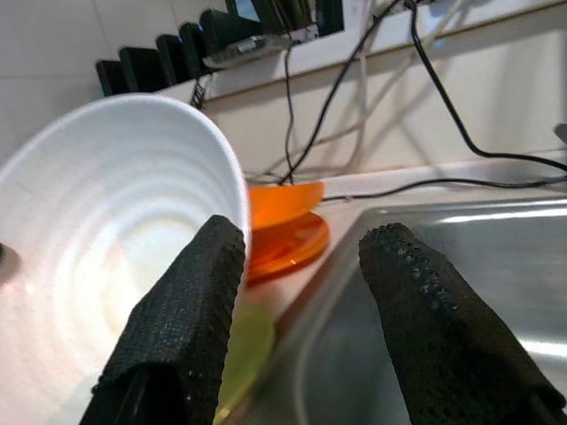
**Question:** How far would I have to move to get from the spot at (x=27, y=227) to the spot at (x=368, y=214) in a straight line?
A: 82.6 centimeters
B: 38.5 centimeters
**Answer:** B

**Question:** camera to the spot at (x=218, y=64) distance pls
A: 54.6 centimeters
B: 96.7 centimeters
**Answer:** A

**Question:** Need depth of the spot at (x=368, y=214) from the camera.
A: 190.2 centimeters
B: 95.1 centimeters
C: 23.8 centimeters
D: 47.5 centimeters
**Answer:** D

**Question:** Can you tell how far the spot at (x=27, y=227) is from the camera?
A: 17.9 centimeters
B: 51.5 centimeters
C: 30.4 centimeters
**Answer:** A

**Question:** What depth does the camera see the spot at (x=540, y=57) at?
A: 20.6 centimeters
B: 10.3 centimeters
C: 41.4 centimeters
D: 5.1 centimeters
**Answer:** C

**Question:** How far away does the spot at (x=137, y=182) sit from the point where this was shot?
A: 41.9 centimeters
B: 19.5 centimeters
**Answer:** B

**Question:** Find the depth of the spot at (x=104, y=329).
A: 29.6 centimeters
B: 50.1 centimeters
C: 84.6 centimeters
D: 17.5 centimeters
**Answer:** D

